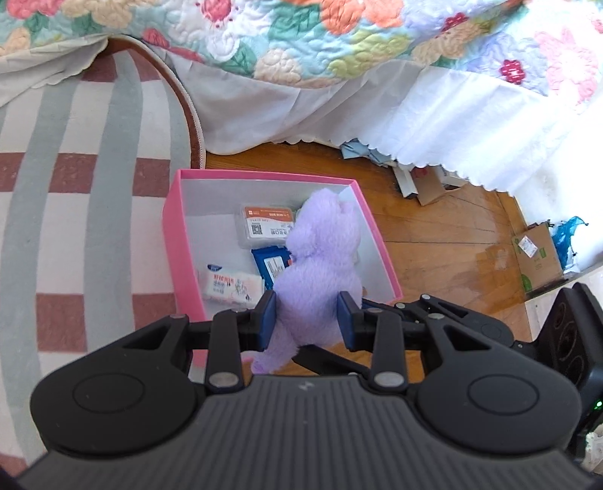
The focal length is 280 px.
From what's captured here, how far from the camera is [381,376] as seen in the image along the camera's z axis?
6.1 cm

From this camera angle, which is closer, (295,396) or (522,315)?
(295,396)

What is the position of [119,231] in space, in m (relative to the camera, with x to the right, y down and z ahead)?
(-0.237, -0.001, 0.305)

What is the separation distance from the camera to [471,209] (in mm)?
1091

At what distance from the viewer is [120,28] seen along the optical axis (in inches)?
9.32

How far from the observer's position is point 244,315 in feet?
0.34

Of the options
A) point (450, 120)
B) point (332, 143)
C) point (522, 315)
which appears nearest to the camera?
point (450, 120)

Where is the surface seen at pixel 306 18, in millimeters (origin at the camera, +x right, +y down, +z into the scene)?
(3, -268, 278)

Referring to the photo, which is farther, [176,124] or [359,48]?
[176,124]

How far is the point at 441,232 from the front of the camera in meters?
0.81

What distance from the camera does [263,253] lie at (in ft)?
1.30

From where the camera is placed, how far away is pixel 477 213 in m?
1.14

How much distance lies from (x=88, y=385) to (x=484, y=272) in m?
1.15

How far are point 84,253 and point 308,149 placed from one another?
0.48m

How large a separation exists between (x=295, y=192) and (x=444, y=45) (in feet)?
1.33

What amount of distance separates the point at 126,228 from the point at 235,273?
158 mm

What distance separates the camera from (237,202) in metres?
0.39

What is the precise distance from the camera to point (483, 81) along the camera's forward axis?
349 millimetres

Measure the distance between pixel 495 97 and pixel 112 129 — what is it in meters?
0.63

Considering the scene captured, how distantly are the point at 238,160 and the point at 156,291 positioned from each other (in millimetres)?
267

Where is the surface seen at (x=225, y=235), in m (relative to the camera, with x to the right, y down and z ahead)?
(-0.113, 0.004, 0.393)

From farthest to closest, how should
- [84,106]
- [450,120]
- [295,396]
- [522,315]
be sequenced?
[522,315] > [450,120] > [84,106] > [295,396]

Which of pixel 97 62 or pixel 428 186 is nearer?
pixel 97 62
